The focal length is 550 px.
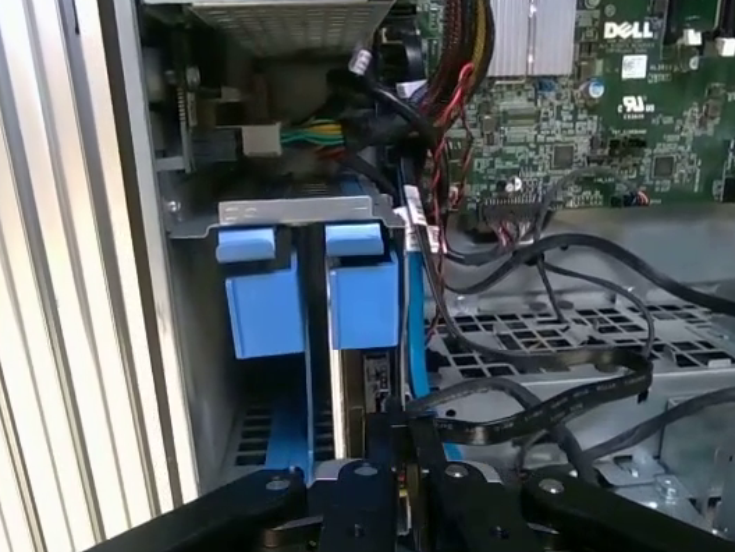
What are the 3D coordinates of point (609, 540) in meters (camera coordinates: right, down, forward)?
(0.036, 0.040, 0.084)

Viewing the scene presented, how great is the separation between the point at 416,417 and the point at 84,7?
0.266m

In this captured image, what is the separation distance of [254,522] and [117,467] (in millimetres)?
296

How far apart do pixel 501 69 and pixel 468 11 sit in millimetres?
75

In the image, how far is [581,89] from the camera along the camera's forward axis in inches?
11.52

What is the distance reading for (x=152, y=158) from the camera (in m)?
0.144

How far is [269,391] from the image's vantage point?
290 millimetres

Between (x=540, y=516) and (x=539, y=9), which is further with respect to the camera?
(x=539, y=9)

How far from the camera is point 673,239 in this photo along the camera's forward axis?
337mm

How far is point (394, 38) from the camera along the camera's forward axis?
0.268 m

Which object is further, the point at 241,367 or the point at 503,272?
the point at 503,272

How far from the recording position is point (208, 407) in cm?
20.4

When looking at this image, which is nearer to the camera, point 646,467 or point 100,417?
point 646,467

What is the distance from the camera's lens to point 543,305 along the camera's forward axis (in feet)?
1.100

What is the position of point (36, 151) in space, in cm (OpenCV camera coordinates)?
(-17.7, -6.7, 28.8)

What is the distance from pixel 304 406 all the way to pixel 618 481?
148 millimetres

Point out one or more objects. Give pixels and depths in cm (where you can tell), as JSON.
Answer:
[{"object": "perforated metal cage", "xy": [564, 331], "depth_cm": 30.3}, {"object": "flat black disk wire", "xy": [536, 402]}]

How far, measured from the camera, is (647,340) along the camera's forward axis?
27.0 cm
